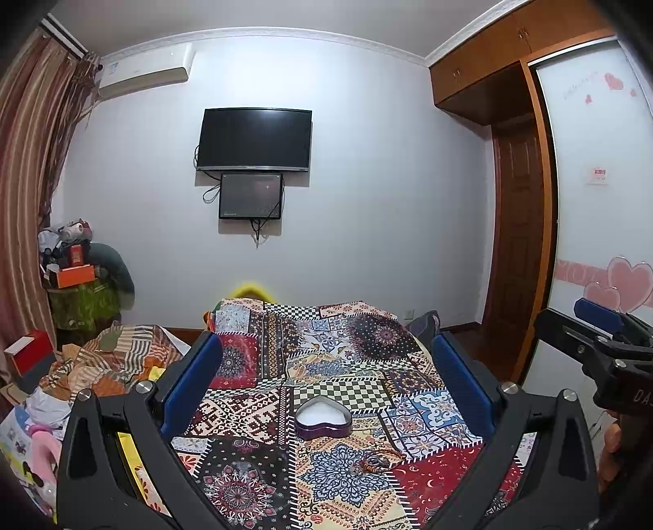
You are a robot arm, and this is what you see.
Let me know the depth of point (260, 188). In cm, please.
147.2 cm or so.

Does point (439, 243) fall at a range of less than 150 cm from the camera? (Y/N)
N

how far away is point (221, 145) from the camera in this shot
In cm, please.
About 136.2 cm from the camera.

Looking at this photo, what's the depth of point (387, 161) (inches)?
Close to 66.9 in.

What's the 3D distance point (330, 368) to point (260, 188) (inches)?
That's roughly 46.7 in.

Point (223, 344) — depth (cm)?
Point (223, 344) sits about 74.2 cm away.

